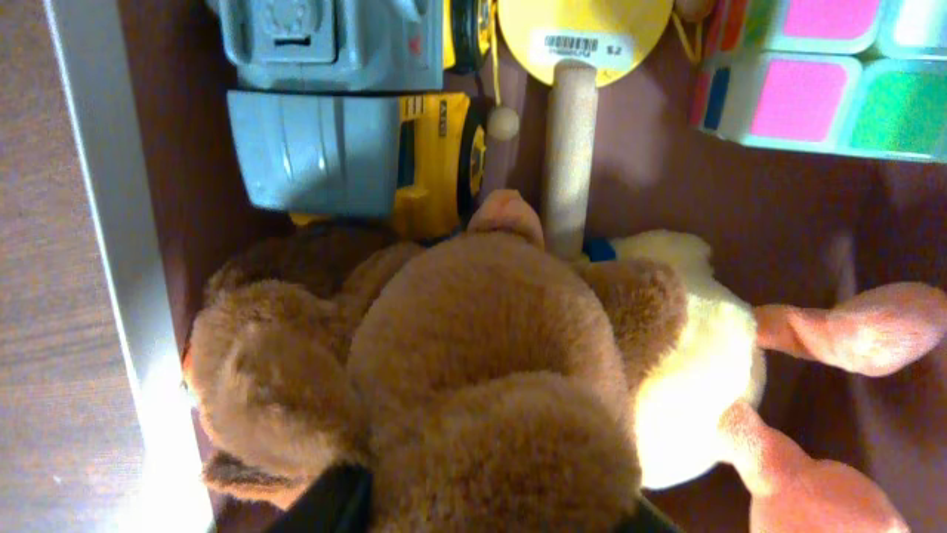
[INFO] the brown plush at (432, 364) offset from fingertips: 0.6 centimetres to the left / 2.4 centimetres up / 0.8 centimetres back.
